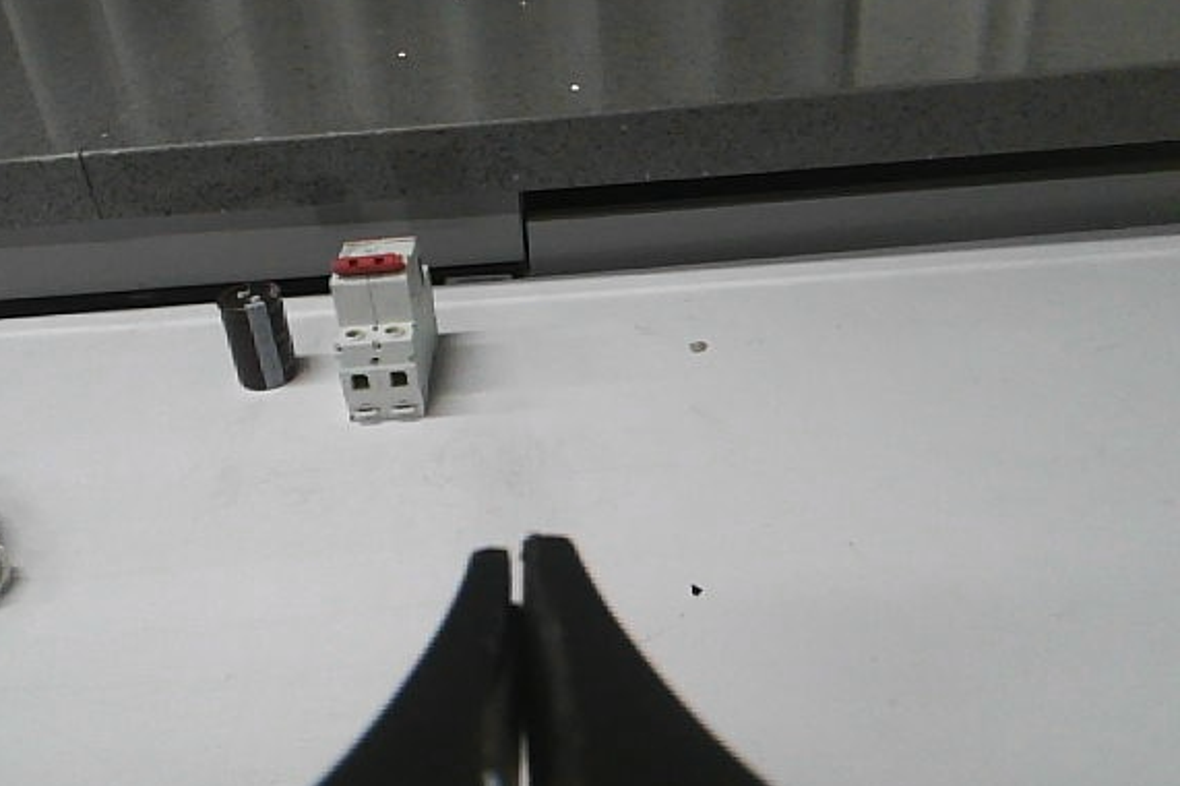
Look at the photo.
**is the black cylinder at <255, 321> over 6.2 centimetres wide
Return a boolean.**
False

